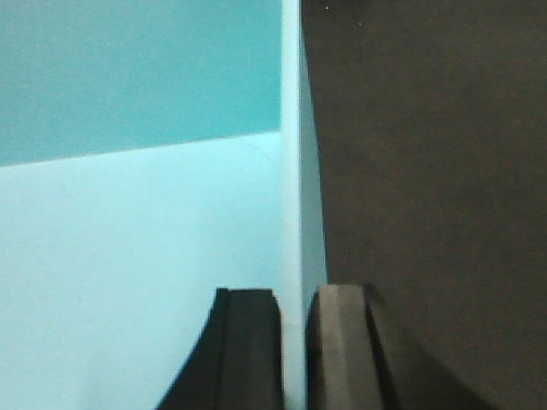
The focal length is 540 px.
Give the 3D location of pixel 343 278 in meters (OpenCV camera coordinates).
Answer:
(0.062, 0.066, 0.480)

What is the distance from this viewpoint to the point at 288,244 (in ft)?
0.436

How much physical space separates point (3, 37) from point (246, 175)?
0.123 metres

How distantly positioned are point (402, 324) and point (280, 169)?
282mm

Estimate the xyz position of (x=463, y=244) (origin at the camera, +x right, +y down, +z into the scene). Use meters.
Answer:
(0.192, 0.039, 0.540)

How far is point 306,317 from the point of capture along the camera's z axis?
110 millimetres

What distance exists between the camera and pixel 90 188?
0.259 meters

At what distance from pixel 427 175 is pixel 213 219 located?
1.339 feet

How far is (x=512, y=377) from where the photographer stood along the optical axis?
448 millimetres

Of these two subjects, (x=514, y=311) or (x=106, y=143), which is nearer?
(x=106, y=143)

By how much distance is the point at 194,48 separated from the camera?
0.245 meters

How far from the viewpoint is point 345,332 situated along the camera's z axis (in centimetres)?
9.5

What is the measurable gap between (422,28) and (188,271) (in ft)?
2.173

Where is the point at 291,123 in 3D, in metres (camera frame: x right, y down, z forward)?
(0.005, -0.023, 0.149)

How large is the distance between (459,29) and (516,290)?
1.408 ft

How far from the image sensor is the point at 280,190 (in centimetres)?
25.6

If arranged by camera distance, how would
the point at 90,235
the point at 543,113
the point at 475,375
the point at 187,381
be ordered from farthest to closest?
the point at 543,113 > the point at 475,375 > the point at 90,235 > the point at 187,381

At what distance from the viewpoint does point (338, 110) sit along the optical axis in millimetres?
693

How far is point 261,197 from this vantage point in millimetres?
256

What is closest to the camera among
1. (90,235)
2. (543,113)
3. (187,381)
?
(187,381)

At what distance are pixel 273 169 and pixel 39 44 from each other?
0.119 m

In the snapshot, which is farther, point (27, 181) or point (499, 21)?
point (499, 21)

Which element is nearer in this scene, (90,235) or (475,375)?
(90,235)
